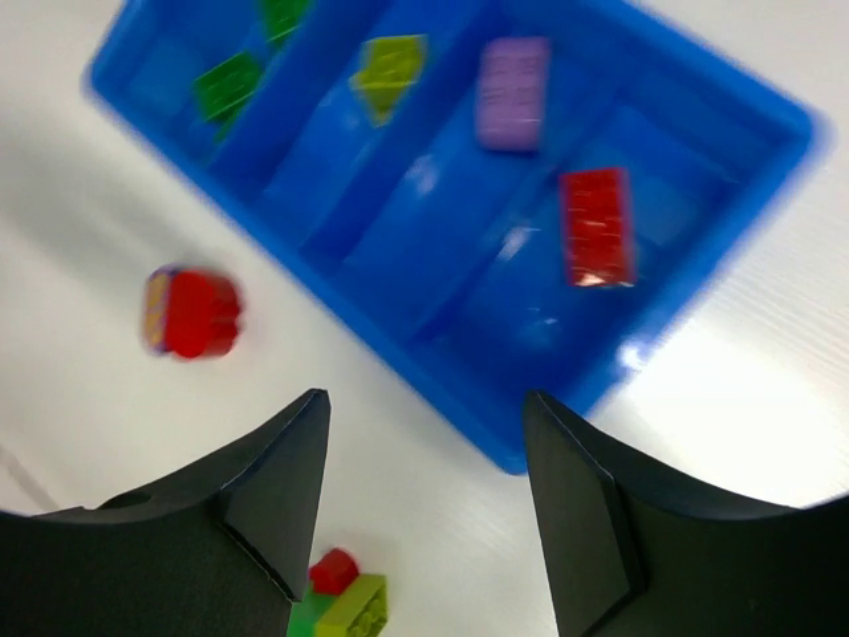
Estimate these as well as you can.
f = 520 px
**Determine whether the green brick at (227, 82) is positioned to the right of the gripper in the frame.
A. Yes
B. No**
B.

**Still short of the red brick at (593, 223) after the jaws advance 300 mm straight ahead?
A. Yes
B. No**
B.

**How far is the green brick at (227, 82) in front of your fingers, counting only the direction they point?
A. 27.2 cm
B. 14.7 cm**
A.

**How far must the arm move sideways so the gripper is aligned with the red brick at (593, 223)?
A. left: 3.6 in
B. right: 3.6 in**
B.

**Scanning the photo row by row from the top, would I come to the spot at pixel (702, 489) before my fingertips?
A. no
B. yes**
A.

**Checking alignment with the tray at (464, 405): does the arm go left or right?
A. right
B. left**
A.

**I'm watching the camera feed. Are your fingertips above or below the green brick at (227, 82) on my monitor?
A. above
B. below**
B.

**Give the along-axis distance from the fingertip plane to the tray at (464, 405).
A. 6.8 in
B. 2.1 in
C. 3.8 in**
B.

